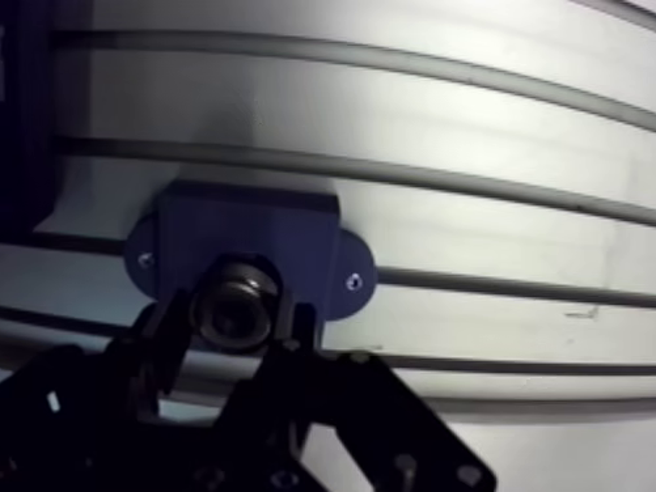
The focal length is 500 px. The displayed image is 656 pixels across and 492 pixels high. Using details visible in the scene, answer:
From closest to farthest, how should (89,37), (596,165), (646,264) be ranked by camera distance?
(89,37)
(596,165)
(646,264)

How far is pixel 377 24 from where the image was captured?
7.59 inches

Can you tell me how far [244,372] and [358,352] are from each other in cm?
14.8

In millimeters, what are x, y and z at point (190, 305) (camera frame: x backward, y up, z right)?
(-172, -21, -48)

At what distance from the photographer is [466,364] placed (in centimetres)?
26.7

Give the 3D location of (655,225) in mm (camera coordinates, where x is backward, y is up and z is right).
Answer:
(-234, 12, 180)

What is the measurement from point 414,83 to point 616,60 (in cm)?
10.1

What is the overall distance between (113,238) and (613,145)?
0.817 ft

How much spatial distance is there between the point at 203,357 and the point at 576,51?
0.24m

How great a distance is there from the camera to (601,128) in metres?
0.21

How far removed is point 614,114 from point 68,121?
0.26 meters

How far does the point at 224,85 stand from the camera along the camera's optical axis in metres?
0.20

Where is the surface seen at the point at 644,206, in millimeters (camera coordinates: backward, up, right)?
(-227, 22, 167)

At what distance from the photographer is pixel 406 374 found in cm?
26.5

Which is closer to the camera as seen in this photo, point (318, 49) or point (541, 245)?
point (318, 49)

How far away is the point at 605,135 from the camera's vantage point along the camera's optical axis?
8.35 inches

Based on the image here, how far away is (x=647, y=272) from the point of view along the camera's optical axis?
0.797 ft

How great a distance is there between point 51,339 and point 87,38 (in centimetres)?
16.6

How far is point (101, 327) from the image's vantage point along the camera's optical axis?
25.2 cm

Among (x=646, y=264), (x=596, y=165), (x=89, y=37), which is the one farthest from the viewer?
(x=646, y=264)

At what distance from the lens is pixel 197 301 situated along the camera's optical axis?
173 millimetres

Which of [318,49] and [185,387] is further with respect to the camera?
[185,387]
